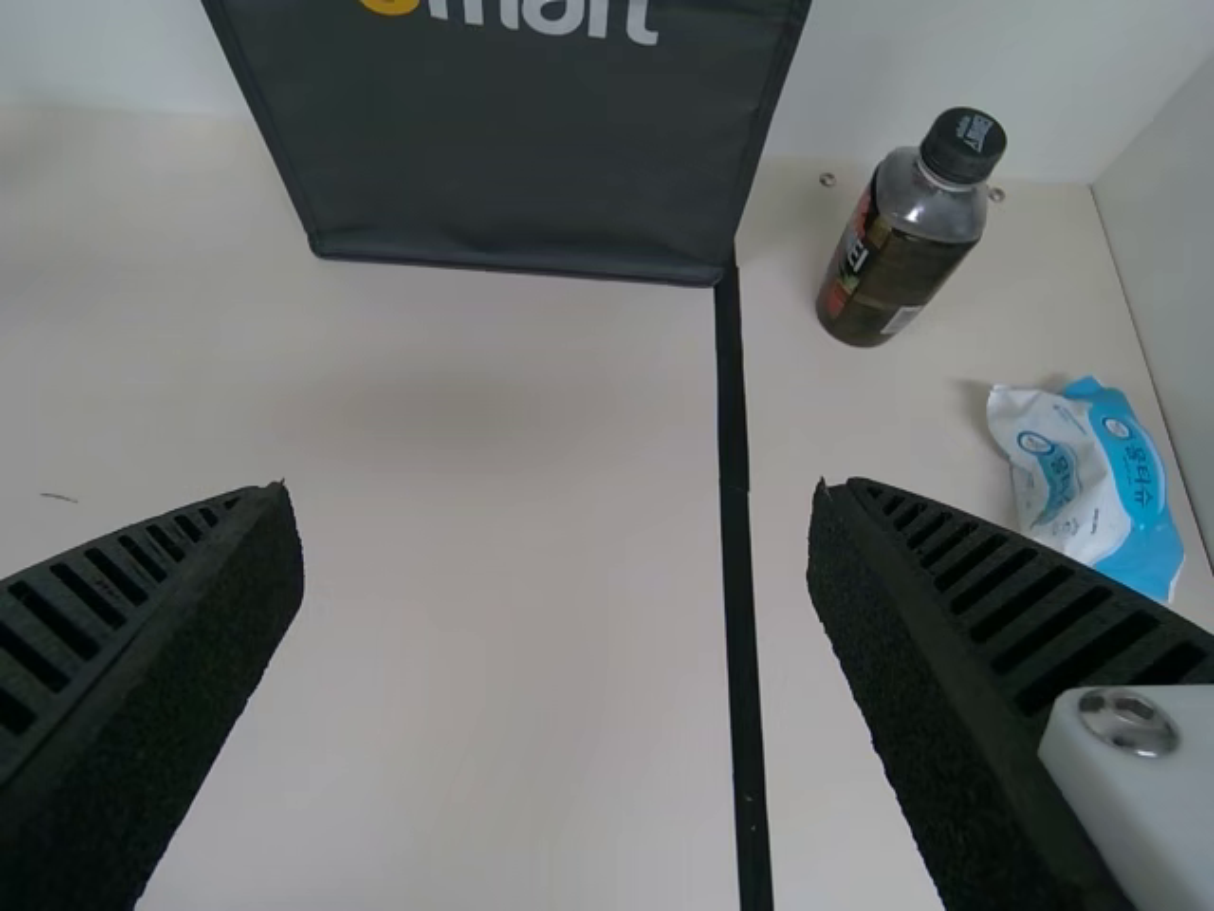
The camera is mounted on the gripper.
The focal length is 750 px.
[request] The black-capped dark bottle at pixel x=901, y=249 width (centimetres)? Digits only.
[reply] 6.9
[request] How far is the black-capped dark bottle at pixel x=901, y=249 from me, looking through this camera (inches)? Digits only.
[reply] 17.0
